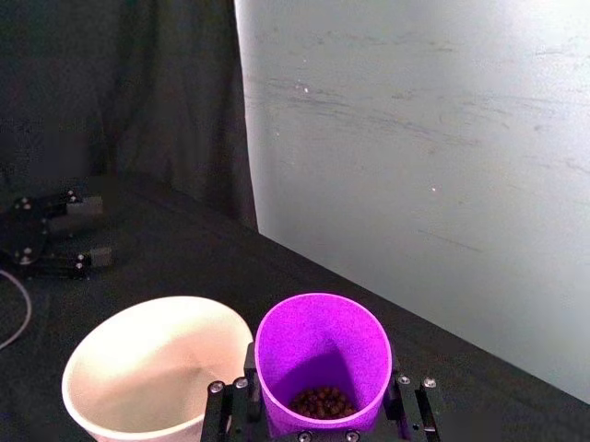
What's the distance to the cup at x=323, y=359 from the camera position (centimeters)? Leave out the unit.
16.8
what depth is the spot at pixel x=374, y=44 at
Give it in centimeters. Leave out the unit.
66.9
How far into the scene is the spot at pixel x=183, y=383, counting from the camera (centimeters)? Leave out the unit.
32.6
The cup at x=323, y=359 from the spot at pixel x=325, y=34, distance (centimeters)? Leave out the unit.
71.9
